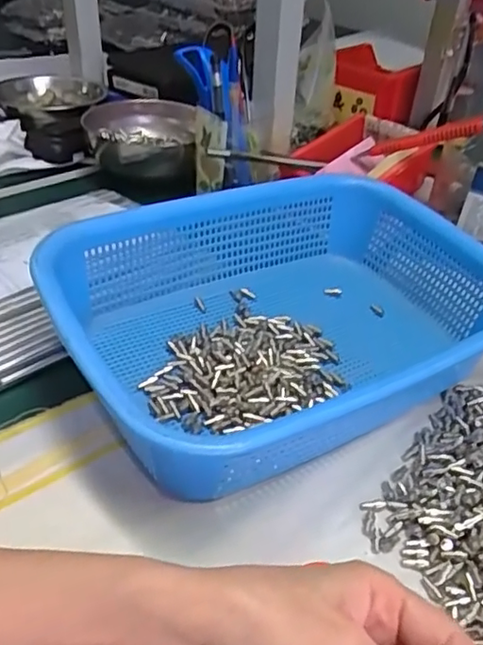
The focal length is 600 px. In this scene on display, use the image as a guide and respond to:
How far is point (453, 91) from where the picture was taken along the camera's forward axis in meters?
0.734

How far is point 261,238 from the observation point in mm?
466

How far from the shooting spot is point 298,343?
16.41 inches

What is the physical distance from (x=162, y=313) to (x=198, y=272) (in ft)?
0.142

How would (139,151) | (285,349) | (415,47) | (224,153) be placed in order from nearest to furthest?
(285,349), (224,153), (139,151), (415,47)

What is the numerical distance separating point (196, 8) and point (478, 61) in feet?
1.258

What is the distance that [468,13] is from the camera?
0.698 meters

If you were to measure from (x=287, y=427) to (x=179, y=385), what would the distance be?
0.121 m

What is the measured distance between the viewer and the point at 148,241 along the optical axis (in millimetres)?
415

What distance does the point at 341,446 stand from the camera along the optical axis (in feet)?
1.151

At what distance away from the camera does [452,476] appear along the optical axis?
32.7 cm

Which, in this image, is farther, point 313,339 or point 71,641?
point 313,339

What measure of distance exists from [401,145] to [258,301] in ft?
0.714

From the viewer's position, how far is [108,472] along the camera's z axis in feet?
1.087

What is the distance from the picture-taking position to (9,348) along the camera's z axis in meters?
0.394

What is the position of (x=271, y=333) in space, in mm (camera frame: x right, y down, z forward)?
(21, 8, 419)

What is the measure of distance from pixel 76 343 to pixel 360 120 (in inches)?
17.20

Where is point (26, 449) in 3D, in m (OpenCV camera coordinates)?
(-0.121, 0.072, 0.342)

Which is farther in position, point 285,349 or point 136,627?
point 285,349

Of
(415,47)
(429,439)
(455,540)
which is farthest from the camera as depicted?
(415,47)

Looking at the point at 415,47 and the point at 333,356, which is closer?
the point at 333,356

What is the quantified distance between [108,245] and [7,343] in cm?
9.1

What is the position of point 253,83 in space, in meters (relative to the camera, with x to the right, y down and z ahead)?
(0.011, -0.218, 0.553)
